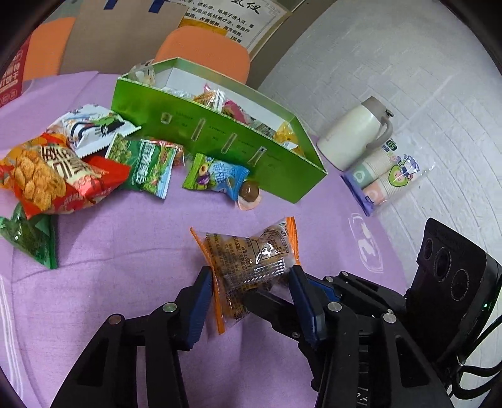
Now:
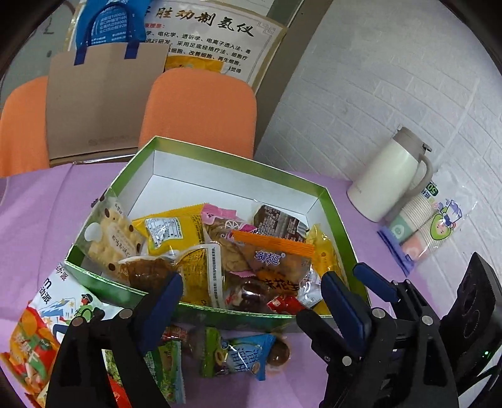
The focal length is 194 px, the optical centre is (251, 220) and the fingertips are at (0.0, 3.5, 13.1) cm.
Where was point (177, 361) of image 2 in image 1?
[170, 160]
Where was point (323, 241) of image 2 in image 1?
[289, 134]
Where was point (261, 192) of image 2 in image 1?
[245, 105]
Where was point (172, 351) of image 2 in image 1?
[168, 153]
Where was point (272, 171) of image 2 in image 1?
[255, 94]
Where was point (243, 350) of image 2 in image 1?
[223, 165]
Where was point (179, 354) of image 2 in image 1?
[172, 157]
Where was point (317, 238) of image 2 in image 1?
[284, 131]
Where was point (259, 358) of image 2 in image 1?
[235, 177]
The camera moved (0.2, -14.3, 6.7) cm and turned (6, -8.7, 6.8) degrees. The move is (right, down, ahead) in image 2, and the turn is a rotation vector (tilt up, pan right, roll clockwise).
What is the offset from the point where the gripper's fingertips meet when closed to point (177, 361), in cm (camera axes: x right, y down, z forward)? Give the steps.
Same point in image 1: (170, 160)
Lens distortion: too large to triangulate
Estimated depth ≈ 11.3 cm
Right of the camera ≈ -5.8 cm
Down from the camera ≈ 11.0 cm
Offset = (right, down, depth) - fingertips = (-5.8, 11.0, 11.3) - (0.0, 3.5, 13.1) = (-5.8, 7.5, -1.8) cm
Is that point where the fingertips would close? no
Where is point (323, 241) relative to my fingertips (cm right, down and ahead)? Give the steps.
Same point in image 1: (289, 134)
Lens distortion: too large to triangulate
Estimated depth ≈ 22.1 cm
Right of the camera ≈ 8.6 cm
Down from the camera ≈ 2.6 cm
Offset = (right, down, depth) - fingertips = (8.6, 2.6, 22.1) - (0.0, 3.5, 13.1) = (8.6, -0.9, 9.0) cm
Is that point where the fingertips would close? no
